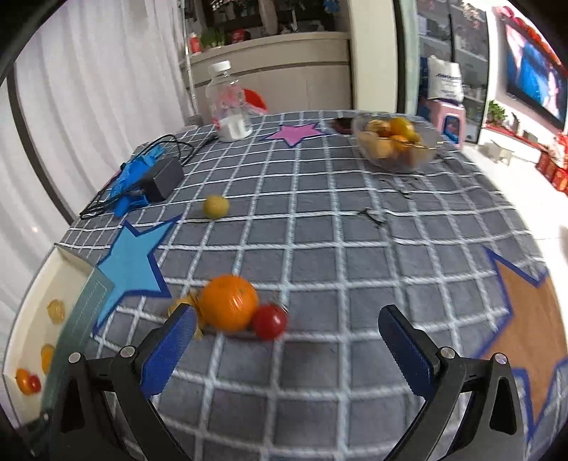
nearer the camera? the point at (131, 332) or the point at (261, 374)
point at (261, 374)
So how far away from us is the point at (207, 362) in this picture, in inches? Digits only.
5.0
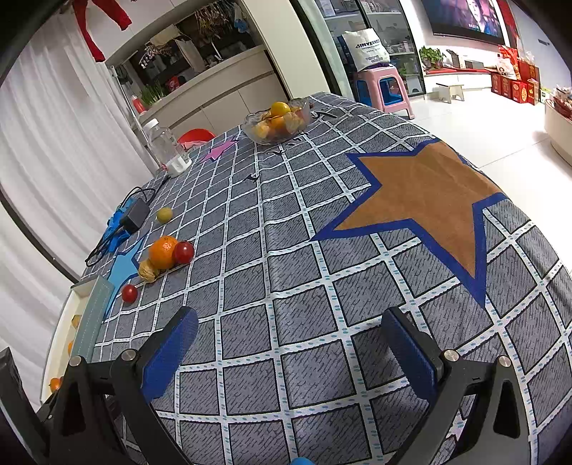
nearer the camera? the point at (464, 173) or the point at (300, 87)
point at (464, 173)
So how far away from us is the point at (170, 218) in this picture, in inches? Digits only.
12.3
